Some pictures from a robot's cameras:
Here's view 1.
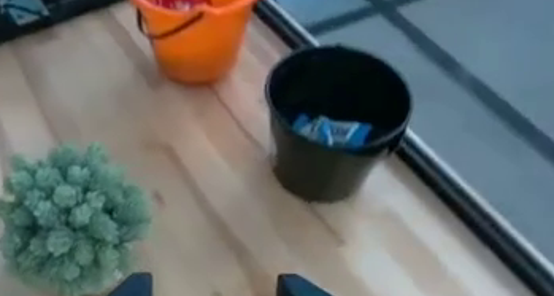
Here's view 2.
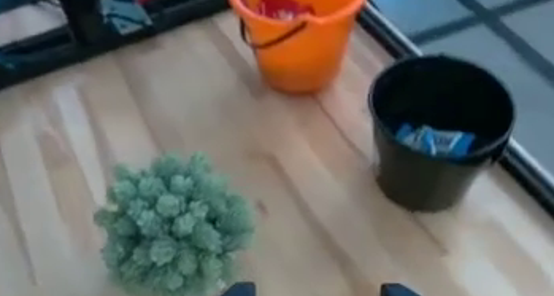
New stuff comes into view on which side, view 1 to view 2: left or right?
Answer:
Left.
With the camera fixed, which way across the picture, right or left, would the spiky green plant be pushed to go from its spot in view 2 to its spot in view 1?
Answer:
Left.
